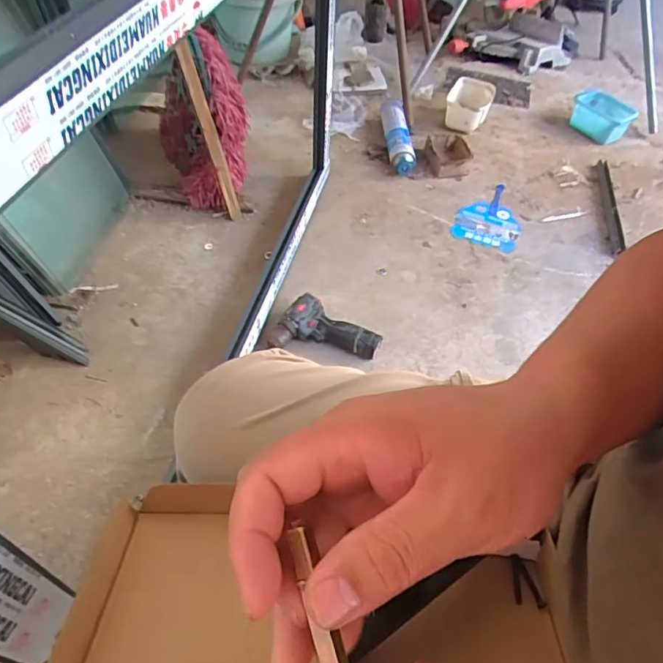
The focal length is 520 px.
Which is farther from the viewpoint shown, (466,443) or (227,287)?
(227,287)

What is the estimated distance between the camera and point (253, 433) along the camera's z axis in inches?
14.63

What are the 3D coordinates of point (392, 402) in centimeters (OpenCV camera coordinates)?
(2.5, 2.9, 21.6)

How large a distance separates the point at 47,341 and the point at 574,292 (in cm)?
116.0

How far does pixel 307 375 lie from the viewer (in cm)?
41.0

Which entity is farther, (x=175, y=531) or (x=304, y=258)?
(x=304, y=258)

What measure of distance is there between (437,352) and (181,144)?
3.026 feet

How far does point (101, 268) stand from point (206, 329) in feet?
1.074

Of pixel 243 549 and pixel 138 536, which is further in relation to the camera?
pixel 138 536

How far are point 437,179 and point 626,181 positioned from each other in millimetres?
588

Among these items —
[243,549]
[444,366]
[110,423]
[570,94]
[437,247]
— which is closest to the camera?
[243,549]

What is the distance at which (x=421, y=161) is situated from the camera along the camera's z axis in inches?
61.37

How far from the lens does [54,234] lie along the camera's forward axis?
1436mm

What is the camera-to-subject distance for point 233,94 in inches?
51.01

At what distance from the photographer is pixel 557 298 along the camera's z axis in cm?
122.6

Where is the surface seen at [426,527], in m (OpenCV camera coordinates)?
(0.034, 0.070, 0.188)

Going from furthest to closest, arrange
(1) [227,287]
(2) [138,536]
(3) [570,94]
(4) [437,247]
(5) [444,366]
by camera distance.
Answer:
(3) [570,94]
(4) [437,247]
(1) [227,287]
(5) [444,366]
(2) [138,536]

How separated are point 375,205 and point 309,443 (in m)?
1.284

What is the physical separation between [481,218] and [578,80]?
1.171m

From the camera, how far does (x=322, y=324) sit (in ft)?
3.493

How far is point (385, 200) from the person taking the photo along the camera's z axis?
143.7cm

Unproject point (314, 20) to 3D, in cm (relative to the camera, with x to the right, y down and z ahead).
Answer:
(-8.5, -152.9, 256.9)

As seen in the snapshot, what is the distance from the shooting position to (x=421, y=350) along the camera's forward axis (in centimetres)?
109.9
